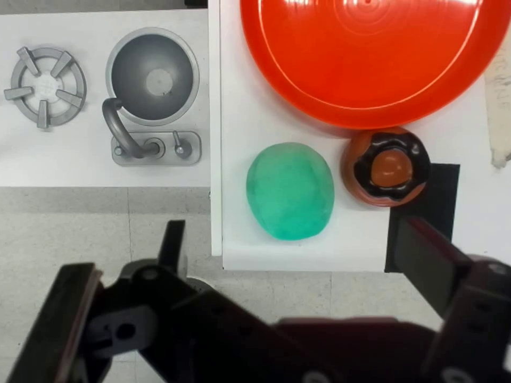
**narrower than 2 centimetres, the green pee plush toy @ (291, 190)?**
No

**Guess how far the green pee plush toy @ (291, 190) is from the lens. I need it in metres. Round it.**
Around 0.26 metres

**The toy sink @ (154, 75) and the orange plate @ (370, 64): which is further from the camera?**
The toy sink

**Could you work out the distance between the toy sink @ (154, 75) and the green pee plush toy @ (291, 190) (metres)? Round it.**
Around 0.52 metres

